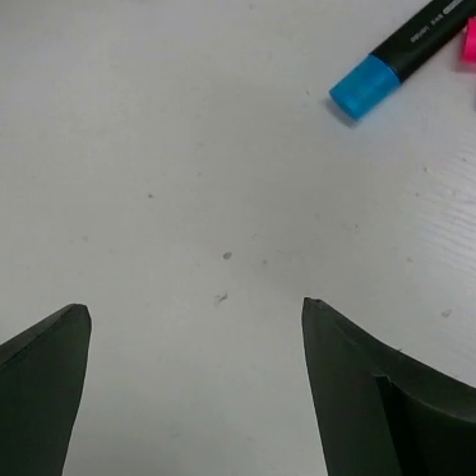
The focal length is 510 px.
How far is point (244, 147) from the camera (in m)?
0.33
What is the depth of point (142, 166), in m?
0.35
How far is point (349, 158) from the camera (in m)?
0.30
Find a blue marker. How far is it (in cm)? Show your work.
Position in the image: (410, 46)
Edge pixels: (399, 28), (426, 59)
Size in pixels = sqrt((426 - 399)^2 + (59 - 28)^2) = 41 px
Actual size ≈ 2.4 cm
Depth = focal length * actual size / size in pixels = 510 * 2.4 / 41 = 29.9 cm
